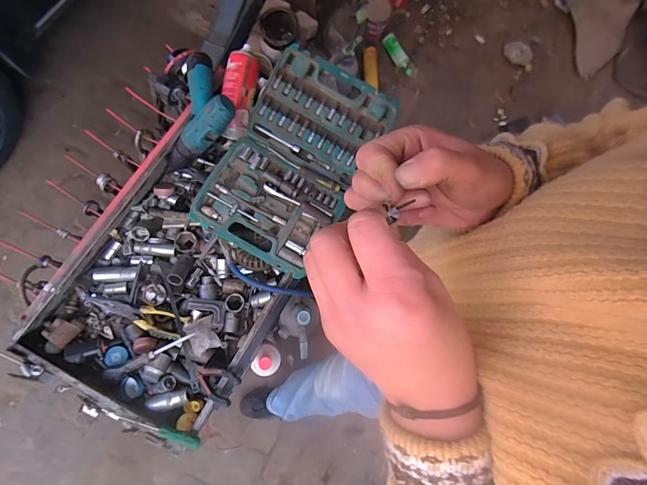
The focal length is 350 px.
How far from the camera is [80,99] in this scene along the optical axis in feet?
4.557

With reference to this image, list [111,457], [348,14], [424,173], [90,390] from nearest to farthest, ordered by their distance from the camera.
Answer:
[424,173] < [90,390] < [111,457] < [348,14]

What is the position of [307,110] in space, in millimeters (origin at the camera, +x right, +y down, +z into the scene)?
(-30, -252, 666)

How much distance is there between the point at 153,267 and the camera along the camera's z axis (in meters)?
0.660

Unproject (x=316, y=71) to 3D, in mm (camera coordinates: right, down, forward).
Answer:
(-13, -323, 656)

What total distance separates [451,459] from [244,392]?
117.5cm

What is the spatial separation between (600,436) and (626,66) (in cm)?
231.0

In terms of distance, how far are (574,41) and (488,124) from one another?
0.691 meters

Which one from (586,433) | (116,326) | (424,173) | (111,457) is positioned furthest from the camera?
(111,457)

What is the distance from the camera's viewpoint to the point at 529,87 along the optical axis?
1683 millimetres

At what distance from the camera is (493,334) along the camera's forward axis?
0.741 ft

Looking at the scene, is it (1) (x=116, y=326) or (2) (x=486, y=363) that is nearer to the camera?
(2) (x=486, y=363)

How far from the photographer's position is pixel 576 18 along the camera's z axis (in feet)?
5.834

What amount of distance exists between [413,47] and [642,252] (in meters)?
1.706

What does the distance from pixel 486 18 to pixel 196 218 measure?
5.972 feet

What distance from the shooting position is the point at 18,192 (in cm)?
128.4

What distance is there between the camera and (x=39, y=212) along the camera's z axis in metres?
1.282

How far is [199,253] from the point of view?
0.694m

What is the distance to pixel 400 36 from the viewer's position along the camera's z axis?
1556mm

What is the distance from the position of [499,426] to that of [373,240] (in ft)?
0.403

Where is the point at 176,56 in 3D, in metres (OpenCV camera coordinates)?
(-0.301, -0.383, 0.716)

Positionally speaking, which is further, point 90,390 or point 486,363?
point 90,390
